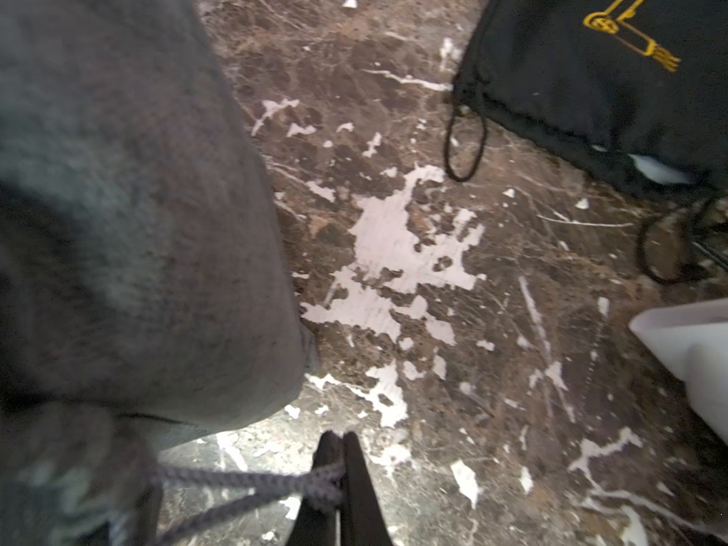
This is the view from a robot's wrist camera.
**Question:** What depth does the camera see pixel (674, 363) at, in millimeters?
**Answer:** ~210 millimeters

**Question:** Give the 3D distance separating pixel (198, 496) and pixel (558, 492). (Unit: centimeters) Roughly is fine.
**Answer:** ~23 centimeters

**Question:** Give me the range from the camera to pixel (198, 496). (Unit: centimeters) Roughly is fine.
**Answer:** ~19 centimeters

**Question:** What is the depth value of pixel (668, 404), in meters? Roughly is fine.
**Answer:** ~0.22 meters

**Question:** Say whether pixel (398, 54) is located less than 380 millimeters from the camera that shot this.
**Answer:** Yep

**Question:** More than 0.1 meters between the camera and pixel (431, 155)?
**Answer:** Yep

